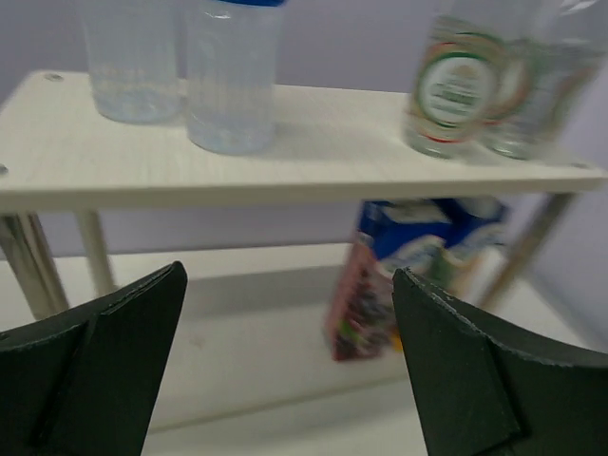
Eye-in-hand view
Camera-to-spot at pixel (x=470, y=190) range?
28.3 cm
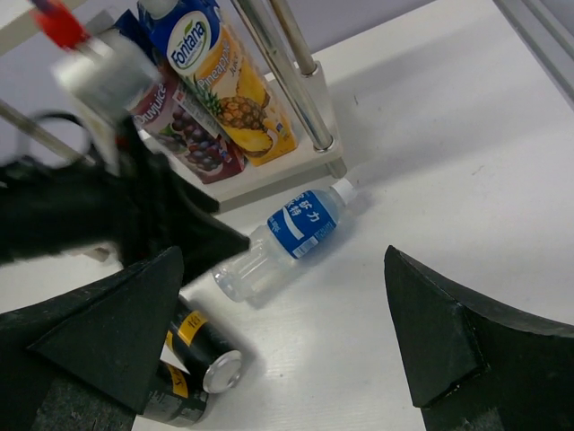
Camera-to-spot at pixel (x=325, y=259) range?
45.8 cm
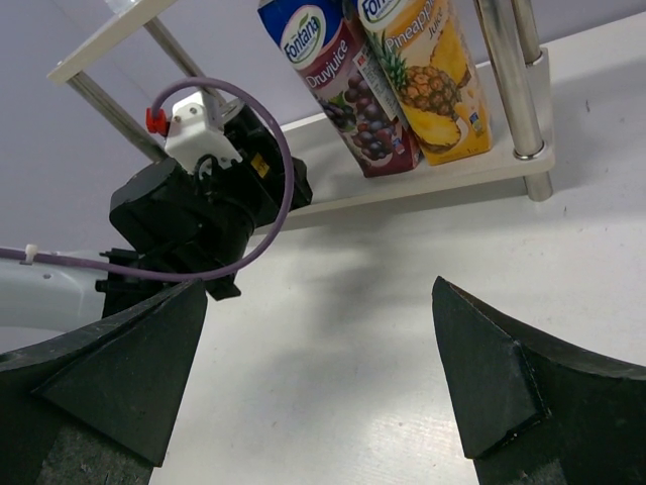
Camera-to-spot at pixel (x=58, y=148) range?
77.7 cm
